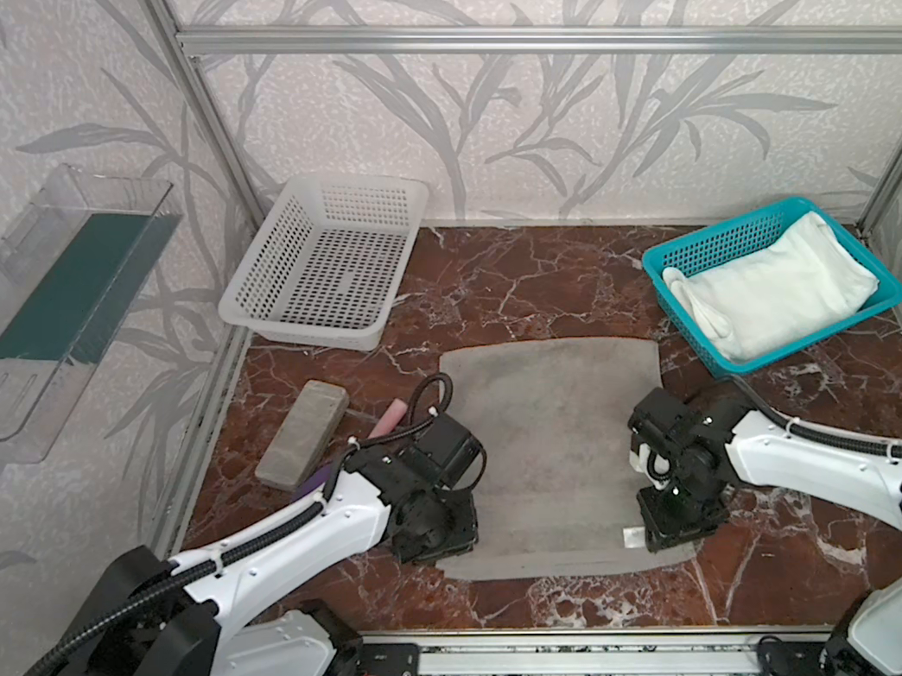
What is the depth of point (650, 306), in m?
1.126
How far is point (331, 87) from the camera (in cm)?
105.8
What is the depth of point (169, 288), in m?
0.994
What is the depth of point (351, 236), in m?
1.229
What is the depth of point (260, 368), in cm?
104.3
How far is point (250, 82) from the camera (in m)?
1.046
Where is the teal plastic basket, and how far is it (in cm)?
(733, 237), 112.9 cm
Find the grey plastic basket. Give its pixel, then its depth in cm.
(333, 251), 120.4 cm
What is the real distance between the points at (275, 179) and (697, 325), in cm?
81.8
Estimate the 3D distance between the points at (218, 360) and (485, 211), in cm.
55.5
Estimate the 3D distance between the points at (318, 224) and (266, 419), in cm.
40.1
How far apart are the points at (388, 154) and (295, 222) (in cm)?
21.4
